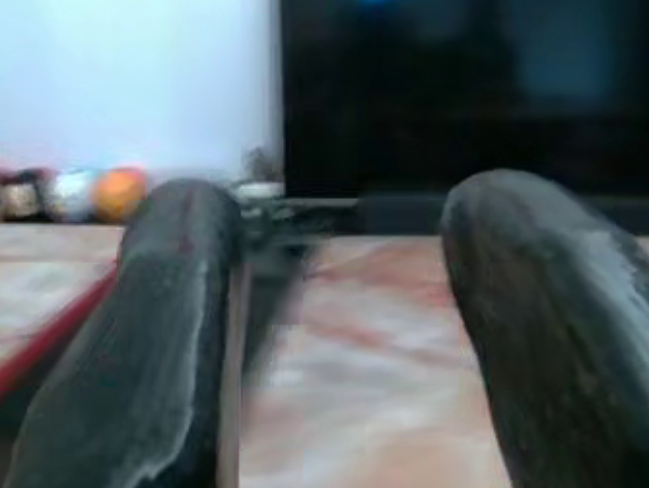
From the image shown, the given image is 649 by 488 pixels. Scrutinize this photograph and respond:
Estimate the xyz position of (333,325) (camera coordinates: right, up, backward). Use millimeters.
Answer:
(5, -61, -605)

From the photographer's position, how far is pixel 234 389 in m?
0.067

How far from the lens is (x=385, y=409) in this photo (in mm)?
472

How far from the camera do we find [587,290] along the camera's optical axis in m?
0.071

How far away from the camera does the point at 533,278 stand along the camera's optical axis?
0.077m

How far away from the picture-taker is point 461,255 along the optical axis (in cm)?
9.6

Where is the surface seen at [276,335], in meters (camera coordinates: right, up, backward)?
(-0.036, -0.067, -0.585)

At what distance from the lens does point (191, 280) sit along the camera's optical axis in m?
0.070

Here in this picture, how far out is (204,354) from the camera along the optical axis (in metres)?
0.063

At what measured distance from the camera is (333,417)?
0.463 m

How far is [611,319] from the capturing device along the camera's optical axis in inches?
2.69
